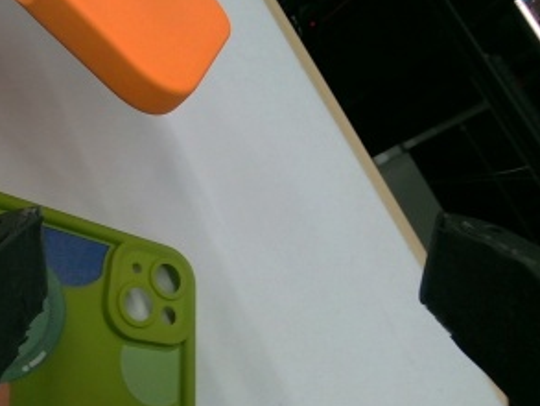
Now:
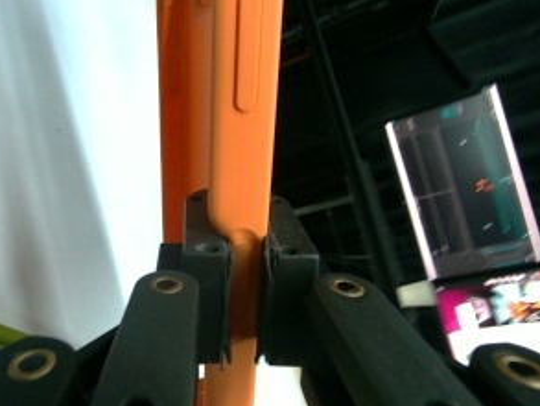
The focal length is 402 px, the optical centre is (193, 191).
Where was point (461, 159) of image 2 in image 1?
out of view
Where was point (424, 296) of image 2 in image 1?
out of view
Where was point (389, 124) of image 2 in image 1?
[519, 0]
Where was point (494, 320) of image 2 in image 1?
out of view
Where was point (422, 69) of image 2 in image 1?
out of view
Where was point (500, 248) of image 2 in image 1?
out of view
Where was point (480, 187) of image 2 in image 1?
out of view
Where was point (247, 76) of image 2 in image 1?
out of view
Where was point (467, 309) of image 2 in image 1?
out of view
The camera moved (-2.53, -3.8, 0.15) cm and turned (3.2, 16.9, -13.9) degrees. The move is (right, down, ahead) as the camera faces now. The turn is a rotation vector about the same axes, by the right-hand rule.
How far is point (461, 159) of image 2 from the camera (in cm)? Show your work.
In image 1: out of view, so can't triangulate
Depth by eye ≈ 121.5 cm
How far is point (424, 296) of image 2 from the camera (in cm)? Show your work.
In image 1: out of view, so can't triangulate
Depth by eye ≈ 115.1 cm
